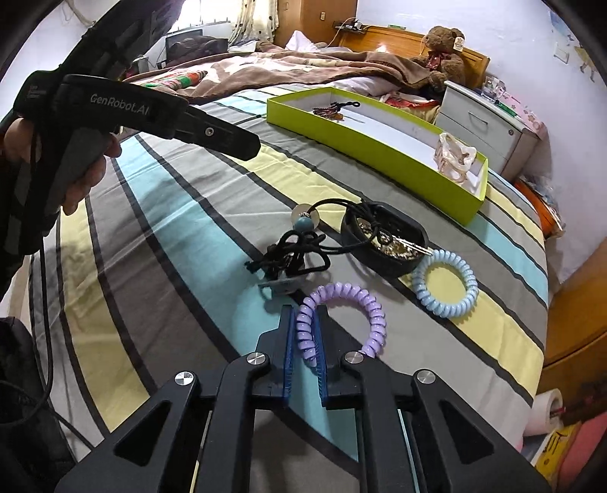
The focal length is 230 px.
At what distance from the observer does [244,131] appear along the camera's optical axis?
0.124m

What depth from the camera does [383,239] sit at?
0.464ft

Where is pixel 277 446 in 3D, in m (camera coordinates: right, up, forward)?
(-0.012, -0.093, 0.085)

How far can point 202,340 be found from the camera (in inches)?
4.53

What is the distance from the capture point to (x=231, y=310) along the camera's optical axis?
0.419 ft

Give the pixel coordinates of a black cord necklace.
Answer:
[300, 250]

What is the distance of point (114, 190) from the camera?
0.189m

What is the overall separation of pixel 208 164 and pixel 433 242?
0.224 metres

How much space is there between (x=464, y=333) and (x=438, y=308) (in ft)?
0.096

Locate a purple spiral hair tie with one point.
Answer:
[342,303]

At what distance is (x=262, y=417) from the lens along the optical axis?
9.4 cm

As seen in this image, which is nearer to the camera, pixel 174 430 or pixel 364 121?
pixel 174 430

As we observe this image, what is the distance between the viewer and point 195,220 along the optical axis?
16.7cm

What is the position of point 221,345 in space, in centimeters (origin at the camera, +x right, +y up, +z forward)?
(-4.4, -4.9, 11.5)

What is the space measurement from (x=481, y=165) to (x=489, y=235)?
0.134 m

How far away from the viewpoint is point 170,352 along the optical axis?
108mm

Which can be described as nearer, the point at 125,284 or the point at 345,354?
the point at 345,354

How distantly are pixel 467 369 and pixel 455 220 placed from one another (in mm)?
140

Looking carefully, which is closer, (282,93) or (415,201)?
(415,201)

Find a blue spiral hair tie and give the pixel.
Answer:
(446, 284)
